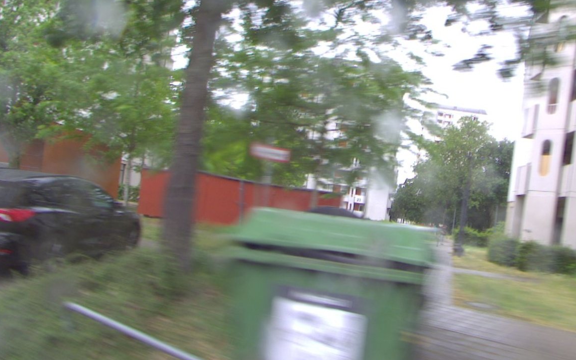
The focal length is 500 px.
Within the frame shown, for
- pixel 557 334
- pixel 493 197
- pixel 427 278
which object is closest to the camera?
pixel 427 278

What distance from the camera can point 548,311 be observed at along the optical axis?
28.9 ft

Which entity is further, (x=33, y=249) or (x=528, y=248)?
(x=528, y=248)

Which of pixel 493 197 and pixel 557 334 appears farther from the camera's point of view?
pixel 493 197

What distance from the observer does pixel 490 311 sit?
8347 millimetres

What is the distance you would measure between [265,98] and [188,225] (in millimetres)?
8305

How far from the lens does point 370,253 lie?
292 centimetres

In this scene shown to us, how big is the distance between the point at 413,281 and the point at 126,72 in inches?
593

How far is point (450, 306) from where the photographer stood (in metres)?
8.19

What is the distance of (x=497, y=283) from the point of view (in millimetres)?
12961

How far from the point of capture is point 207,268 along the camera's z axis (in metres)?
7.67

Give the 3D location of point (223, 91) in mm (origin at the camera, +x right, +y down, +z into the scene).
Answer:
(-1510, -2053, 12479)

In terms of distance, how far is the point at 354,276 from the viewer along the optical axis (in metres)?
2.81

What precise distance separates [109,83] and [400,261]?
1343 cm

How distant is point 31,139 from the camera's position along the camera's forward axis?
2183cm

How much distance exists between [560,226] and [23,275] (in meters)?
21.5

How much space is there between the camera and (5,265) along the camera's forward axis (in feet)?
23.1

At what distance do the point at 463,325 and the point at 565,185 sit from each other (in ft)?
51.1

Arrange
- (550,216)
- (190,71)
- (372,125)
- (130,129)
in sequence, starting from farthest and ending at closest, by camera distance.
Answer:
(550,216), (130,129), (372,125), (190,71)

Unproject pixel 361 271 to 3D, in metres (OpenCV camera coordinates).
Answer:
(0.43, 0.52, 2.83)

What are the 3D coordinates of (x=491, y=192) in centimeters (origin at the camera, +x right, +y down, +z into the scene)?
(3219, 179, 7537)

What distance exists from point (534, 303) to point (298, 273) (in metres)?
7.89

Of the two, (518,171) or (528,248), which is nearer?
(528,248)
